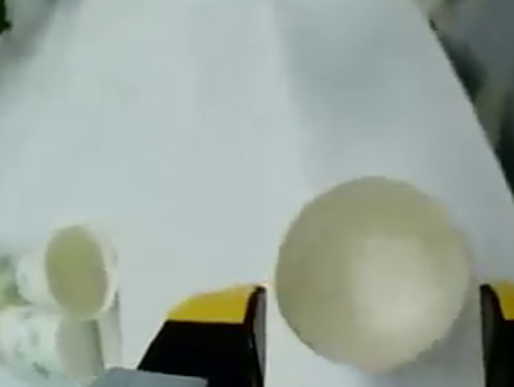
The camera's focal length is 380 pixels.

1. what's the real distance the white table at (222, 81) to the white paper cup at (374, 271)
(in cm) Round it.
They're about 23 centimetres apart.
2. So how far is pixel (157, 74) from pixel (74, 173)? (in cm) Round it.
It's about 13 centimetres.
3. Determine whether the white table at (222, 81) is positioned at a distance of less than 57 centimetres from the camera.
yes
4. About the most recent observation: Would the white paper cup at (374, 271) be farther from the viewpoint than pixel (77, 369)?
no
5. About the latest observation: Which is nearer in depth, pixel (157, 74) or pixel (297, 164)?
Pixel (297, 164), by the look of it.
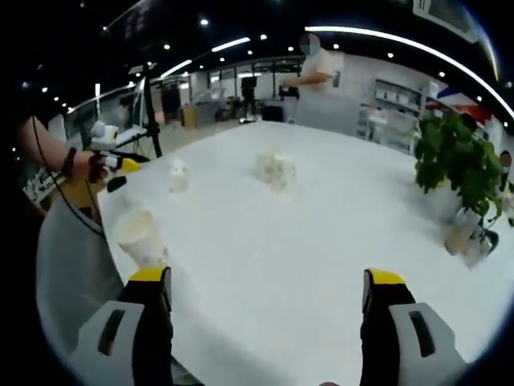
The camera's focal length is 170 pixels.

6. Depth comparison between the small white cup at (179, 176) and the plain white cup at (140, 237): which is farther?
The small white cup is further.
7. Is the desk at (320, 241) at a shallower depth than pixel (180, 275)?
no
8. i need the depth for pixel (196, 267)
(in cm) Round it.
It's 24 centimetres away.
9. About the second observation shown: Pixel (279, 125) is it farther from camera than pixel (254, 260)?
yes
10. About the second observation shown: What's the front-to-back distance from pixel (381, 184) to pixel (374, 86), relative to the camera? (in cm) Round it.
276 centimetres more distance.
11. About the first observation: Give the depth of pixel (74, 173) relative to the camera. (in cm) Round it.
36 centimetres or so.
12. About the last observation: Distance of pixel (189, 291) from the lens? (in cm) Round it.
I'd estimate 21 centimetres.
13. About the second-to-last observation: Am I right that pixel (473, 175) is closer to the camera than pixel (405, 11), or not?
yes
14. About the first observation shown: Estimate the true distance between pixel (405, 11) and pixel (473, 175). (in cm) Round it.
I get 14 centimetres.
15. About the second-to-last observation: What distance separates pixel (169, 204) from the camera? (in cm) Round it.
Looks like 30 centimetres.
